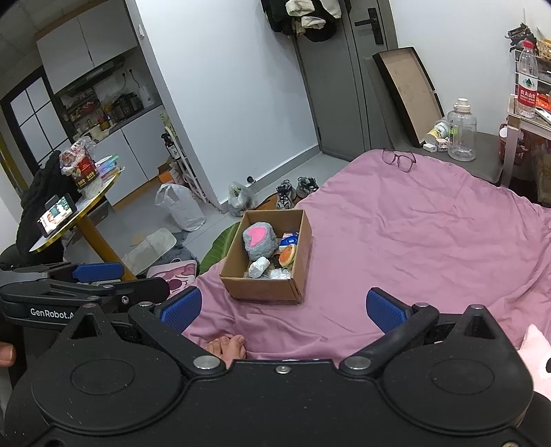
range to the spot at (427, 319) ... 7cm
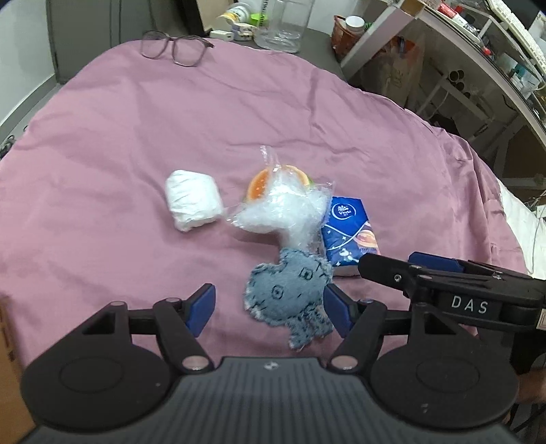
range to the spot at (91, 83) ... 25cm
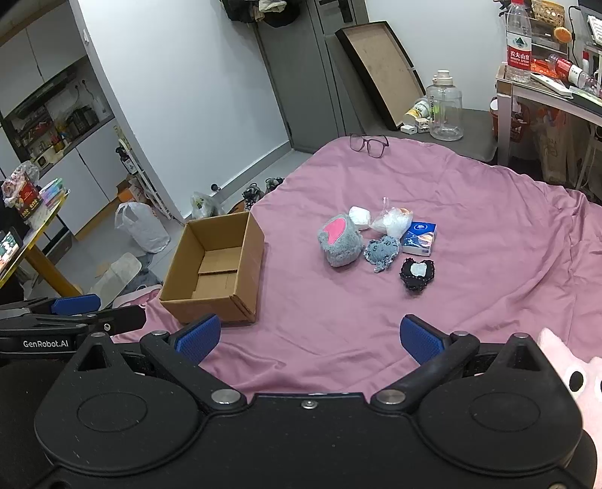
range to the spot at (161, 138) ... 126cm
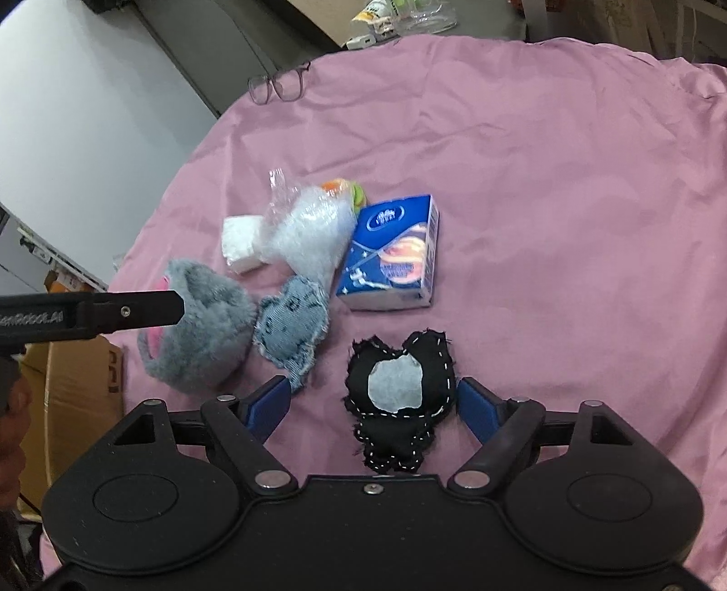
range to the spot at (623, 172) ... 17cm
